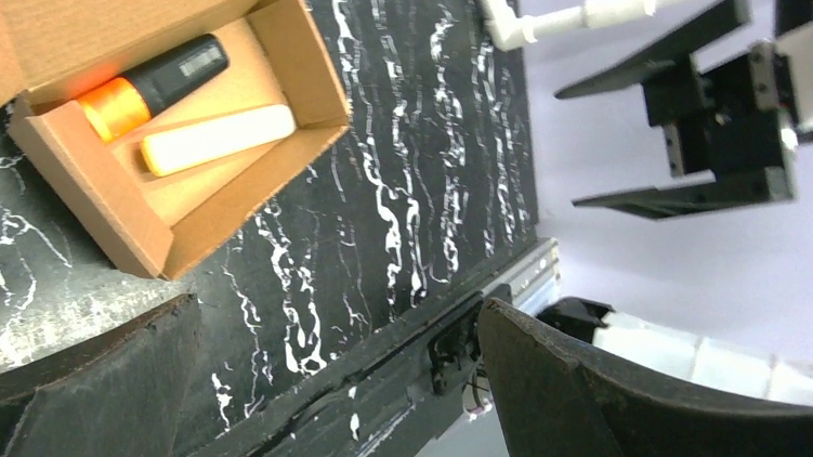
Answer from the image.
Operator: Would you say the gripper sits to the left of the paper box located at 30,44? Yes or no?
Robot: No.
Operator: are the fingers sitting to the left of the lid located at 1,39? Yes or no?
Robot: No.
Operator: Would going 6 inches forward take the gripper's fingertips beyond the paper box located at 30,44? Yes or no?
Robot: Yes.
